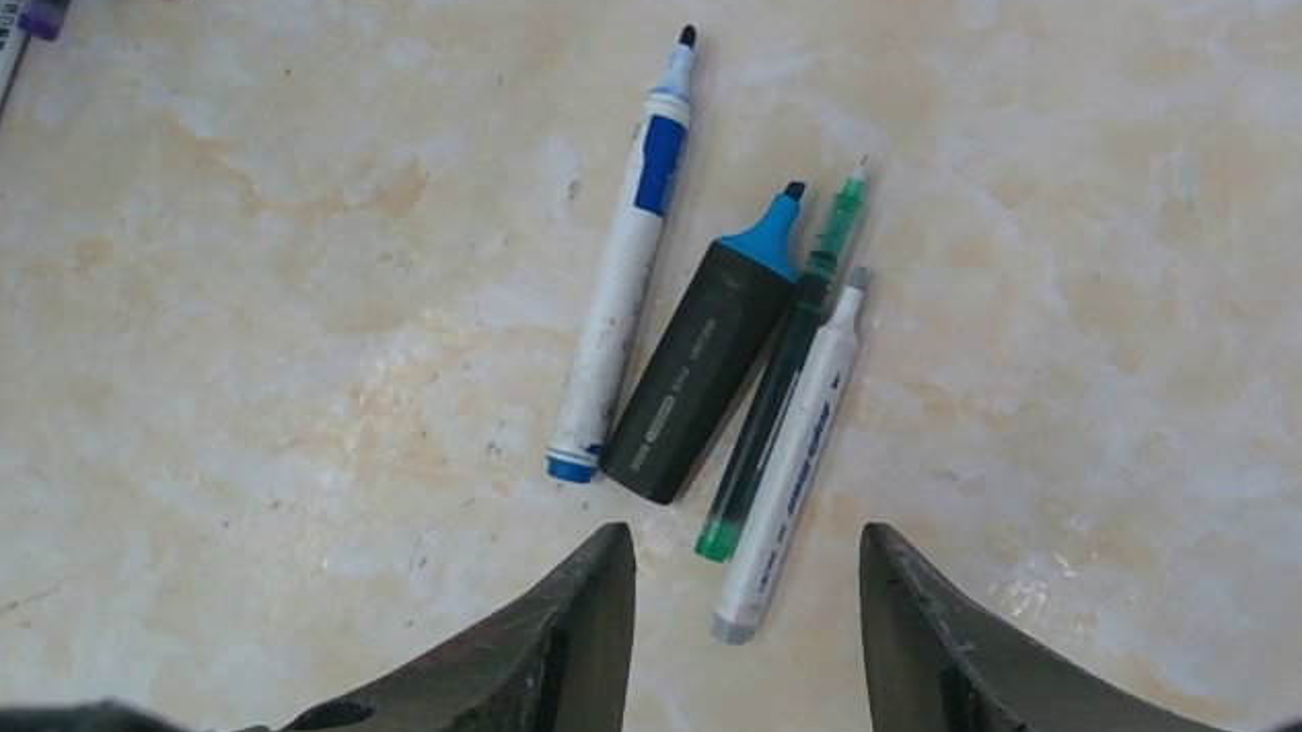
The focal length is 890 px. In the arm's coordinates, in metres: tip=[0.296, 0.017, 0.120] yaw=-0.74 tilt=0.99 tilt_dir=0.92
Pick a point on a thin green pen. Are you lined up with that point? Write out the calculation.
Thin green pen: pixel (737, 488)
Going straight down, the gripper lands at: (803, 535)
Error right in the picture ≈ -0.018 m
Error up in the picture ≈ 0.014 m
Picture right, in the arm's axes = (cos(yaw), sin(yaw)) = (cos(-0.74), sin(-0.74)) = (0.738, -0.674)
Picture up, in the arm's axes = (-sin(yaw), cos(yaw)) = (0.674, 0.738)
Move = error right × picture right + error up × picture up = -0.018 × (0.738, -0.674) + 0.014 × (0.674, 0.738) = (-0.004, 0.022) m
Goal = tip + move = (0.296, 0.017) + (-0.004, 0.022) = (0.292, 0.039) m
Length of the move = √((-0.004)² + 0.022²) = 0.022 m
Lined up (within 0.02 m)? 0.022 ≥ 0.02, so no
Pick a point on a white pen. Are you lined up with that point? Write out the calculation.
White pen: pixel (817, 395)
Going straight down, the gripper lands at: (803, 535)
Error right in the picture ≈ 0.005 m
Error up in the picture ≈ 0.039 m
Picture right, in the arm's axes = (cos(yaw), sin(yaw)) = (cos(-0.74), sin(-0.74)) = (0.738, -0.674)
Picture up, in the arm's axes = (-sin(yaw), cos(yaw)) = (0.674, 0.738)
Move = error right × picture right + error up × picture up = 0.005 × (0.738, -0.674) + 0.039 × (0.674, 0.738) = (0.030, 0.025) m
Goal = tip + move = (0.296, 0.017) + (0.030, 0.025) = (0.326, 0.042) m
Length of the move = √(0.030² + 0.025²) = 0.039 m
Lined up (within 0.02 m)? 0.039 ≥ 0.02, so no
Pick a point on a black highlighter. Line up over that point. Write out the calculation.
Black highlighter: pixel (731, 307)
Going straight down, the gripper lands at: (803, 535)
Error right in the picture ≈ -0.018 m
Error up in the picture ≈ 0.063 m
Picture right, in the arm's axes = (cos(yaw), sin(yaw)) = (cos(-0.74), sin(-0.74)) = (0.738, -0.674)
Picture up, in the arm's axes = (-sin(yaw), cos(yaw)) = (0.674, 0.738)
Move = error right × picture right + error up × picture up = -0.018 × (0.738, -0.674) + 0.063 × (0.674, 0.738) = (0.029, 0.059) m
Goal = tip + move = (0.296, 0.017) + (0.029, 0.059) = (0.325, 0.076) m
Length of the move = √(0.029² + 0.059²) = 0.066 m
Already lined up (within 0.02 m)? 0.066 ≥ 0.02, so no
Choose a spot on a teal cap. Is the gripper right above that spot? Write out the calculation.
Teal cap: pixel (762, 245)
Going straight down, the gripper lands at: (803, 535)
Error right in the picture ≈ -0.009 m
Error up in the picture ≈ 0.081 m
Picture right, in the arm's axes = (cos(yaw), sin(yaw)) = (cos(-0.74), sin(-0.74)) = (0.738, -0.674)
Picture up, in the arm's axes = (-sin(yaw), cos(yaw)) = (0.674, 0.738)
Move = error right × picture right + error up × picture up = -0.009 × (0.738, -0.674) + 0.081 × (0.674, 0.738) = (0.048, 0.066) m
Goal = tip + move = (0.296, 0.017) + (0.048, 0.066) = (0.344, 0.083) m
Length of the move = √(0.048² + 0.066²) = 0.082 m
Lined up (within 0.02 m)? 0.082 ≥ 0.02, so no
